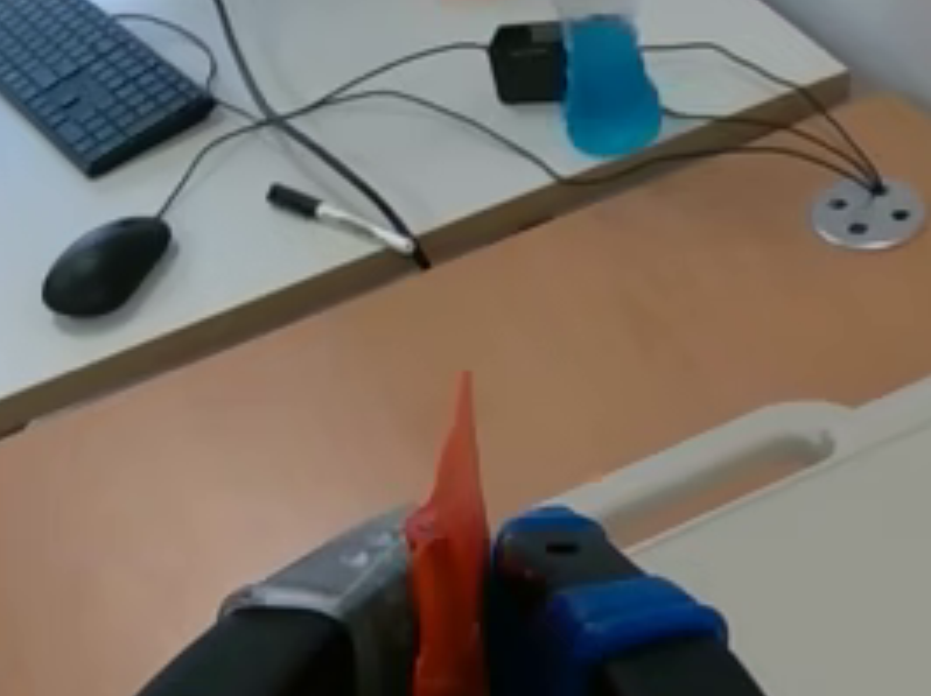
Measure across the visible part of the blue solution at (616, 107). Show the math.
Physical span ≈ 9.1 cm
Opposite edges: (616, 19), (616, 155)
Span in pixels = 155 - 19 = 136 px
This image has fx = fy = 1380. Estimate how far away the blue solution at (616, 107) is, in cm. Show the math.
Depth = focal length · physical span / span in pixels = 1380 · 9.1 / 136 = 92.3 cm
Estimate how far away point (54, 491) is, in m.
0.821
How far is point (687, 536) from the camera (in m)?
0.444
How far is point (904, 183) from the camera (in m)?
0.915
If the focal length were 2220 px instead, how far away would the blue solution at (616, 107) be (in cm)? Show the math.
Depth = focal length · physical span / span in pixels = 2220 · 9.1 / 136 = 148.5 cm
